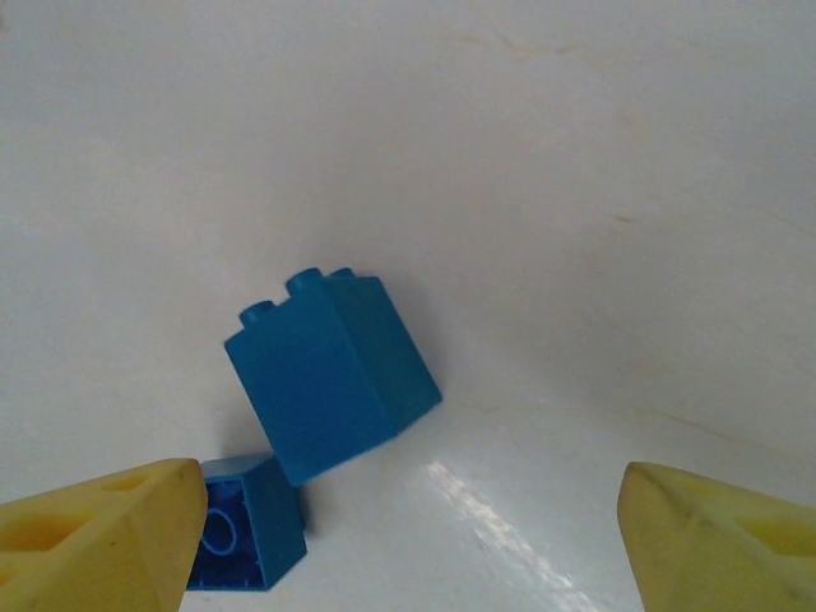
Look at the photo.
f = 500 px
Query: If someone slid the squat blue plastic brick @ (x=249, y=536) farther out on the gripper's same side, would it move right or left as seen by the camera?
Result: Left
Query: Would you need to subtract from the squat blue plastic brick @ (x=249, y=536)'s x-coordinate to reach the centre's x?
Result: No
